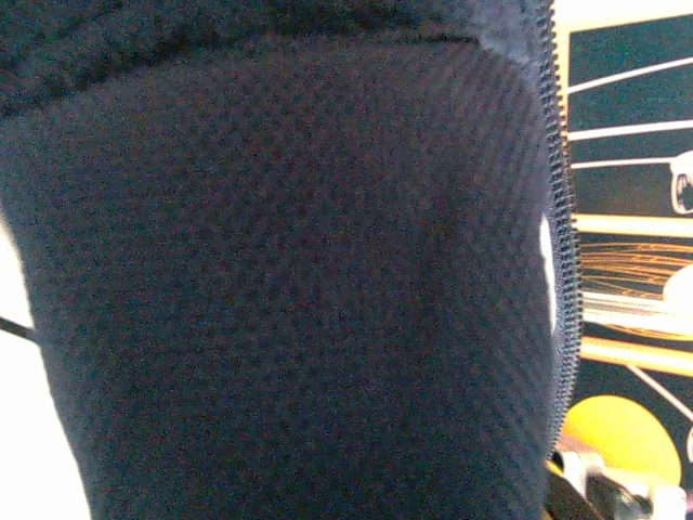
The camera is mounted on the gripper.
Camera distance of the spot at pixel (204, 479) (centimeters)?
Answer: 5.2 cm
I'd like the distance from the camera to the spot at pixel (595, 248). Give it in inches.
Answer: 28.0 in
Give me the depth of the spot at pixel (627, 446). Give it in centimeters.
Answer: 72.2 cm
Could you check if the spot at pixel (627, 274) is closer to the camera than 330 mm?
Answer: no
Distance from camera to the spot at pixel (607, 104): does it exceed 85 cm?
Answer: no
